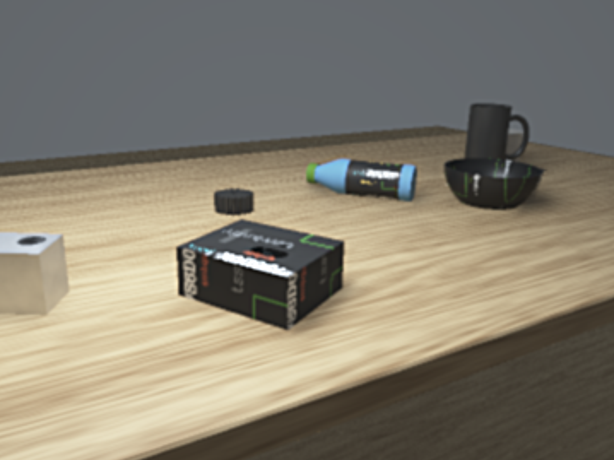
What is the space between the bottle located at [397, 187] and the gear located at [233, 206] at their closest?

about 11.3 cm

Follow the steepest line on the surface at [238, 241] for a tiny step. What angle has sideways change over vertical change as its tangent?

about 90 deg

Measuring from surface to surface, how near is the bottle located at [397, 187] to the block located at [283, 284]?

about 27.6 cm

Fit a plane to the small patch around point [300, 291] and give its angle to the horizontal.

about 90 deg

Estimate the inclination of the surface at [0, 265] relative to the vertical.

about 0 deg

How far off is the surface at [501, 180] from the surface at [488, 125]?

about 23.8 cm

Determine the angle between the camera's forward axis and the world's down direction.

about 71 deg

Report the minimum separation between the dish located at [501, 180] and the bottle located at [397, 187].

about 3.7 cm

